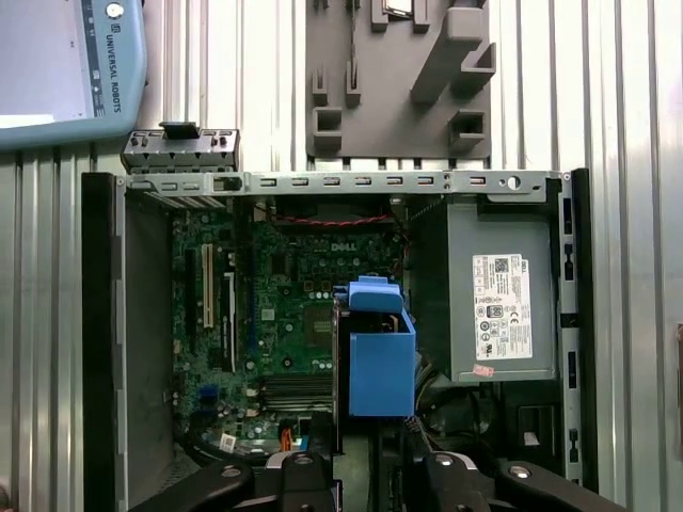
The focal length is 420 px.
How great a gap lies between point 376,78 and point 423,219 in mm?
184

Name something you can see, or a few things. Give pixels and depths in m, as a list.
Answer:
- disk [379,358]: 0.126 m
- power-supply box [496,293]: 0.312 m

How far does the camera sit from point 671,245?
0.479m

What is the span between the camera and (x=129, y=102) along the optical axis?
0.426 meters

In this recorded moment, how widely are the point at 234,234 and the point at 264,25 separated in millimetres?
258

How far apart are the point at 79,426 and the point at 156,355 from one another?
143 millimetres

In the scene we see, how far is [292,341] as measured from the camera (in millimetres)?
444

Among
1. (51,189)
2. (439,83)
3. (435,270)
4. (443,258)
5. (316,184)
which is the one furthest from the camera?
(51,189)

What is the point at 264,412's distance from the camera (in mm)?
437

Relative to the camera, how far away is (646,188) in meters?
0.481

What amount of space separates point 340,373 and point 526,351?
225mm

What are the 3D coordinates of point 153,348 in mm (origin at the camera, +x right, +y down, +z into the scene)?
(-179, 83, 398)

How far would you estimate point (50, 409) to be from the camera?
45.1cm

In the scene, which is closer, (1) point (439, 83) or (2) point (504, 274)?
(2) point (504, 274)

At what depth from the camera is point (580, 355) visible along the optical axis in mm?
303

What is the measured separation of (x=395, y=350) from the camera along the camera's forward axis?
126 millimetres

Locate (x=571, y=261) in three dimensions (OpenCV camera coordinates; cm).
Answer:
(16.7, 0.1, 30.5)

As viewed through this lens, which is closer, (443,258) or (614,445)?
(443,258)
